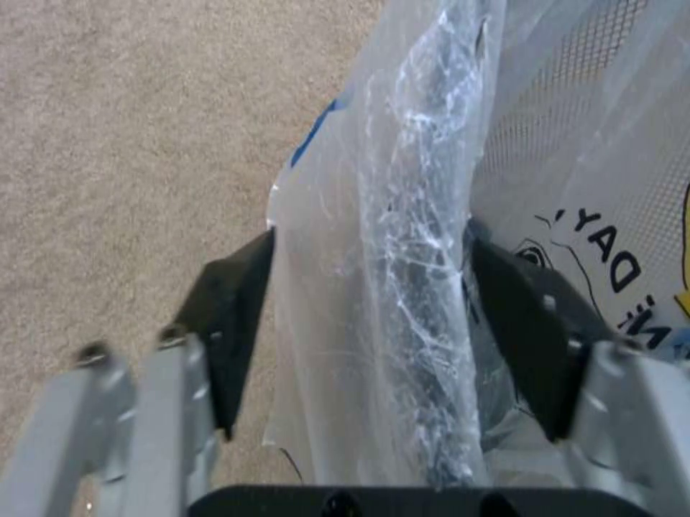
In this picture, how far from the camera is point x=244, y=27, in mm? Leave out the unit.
356
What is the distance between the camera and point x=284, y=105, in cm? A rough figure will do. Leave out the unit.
34
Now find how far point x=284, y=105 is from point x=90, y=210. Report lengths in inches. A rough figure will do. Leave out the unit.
7
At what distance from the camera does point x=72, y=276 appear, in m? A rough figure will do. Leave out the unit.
0.29
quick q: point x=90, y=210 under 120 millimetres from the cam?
No.
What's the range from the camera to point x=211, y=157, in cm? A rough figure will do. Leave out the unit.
33
